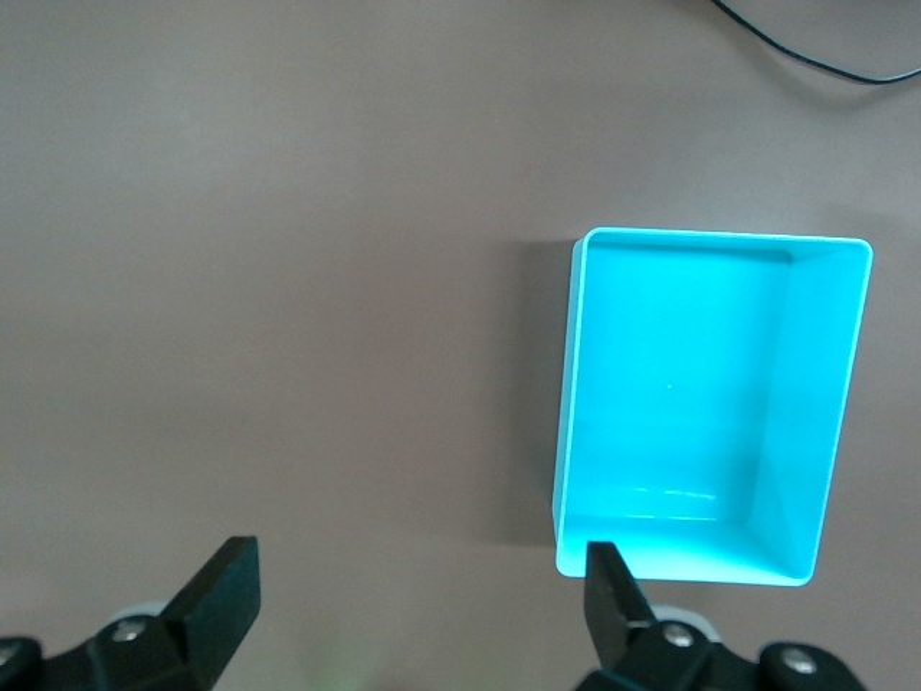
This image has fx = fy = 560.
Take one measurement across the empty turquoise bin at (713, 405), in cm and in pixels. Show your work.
Real span ≈ 25.0 cm
Edge pixels: (562, 396), (842, 418)
Span in pixels = √((842 - 562)² + (418 - 396)²) = 281 px
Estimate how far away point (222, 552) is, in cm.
13.7
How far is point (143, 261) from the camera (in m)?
0.57
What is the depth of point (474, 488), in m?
0.62
